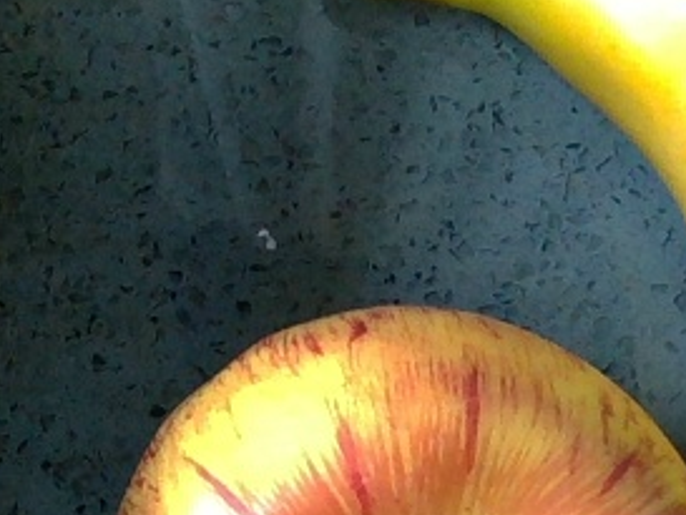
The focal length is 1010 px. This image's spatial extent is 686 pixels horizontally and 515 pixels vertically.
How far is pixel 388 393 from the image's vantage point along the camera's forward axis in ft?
0.321

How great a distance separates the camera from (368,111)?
0.563 feet

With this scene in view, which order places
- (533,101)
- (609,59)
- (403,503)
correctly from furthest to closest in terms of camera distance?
(533,101) > (609,59) > (403,503)

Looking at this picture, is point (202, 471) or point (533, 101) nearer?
point (202, 471)

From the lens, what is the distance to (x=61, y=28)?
0.177 m

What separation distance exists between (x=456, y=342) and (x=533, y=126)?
0.248 ft

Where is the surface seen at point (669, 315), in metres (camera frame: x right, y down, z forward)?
(0.052, 0.009, 0.163)

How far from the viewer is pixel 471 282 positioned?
0.165 metres

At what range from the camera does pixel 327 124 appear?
0.171m

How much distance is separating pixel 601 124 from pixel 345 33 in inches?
1.81

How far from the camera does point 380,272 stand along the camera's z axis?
6.50 inches

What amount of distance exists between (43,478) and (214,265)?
0.044 m

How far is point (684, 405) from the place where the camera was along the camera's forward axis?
15.9cm

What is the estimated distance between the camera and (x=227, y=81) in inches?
6.83

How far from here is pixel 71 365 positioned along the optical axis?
0.162m

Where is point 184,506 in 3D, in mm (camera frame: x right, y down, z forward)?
(-16, 25, 98)

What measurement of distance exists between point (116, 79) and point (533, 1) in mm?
71

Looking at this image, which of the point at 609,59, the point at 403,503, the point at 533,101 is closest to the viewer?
the point at 403,503

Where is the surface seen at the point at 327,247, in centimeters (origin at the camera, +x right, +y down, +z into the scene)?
(-0.3, -0.1, 16.6)

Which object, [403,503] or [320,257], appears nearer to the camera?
[403,503]

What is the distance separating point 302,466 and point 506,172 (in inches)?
3.40

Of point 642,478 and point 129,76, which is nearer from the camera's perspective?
point 642,478
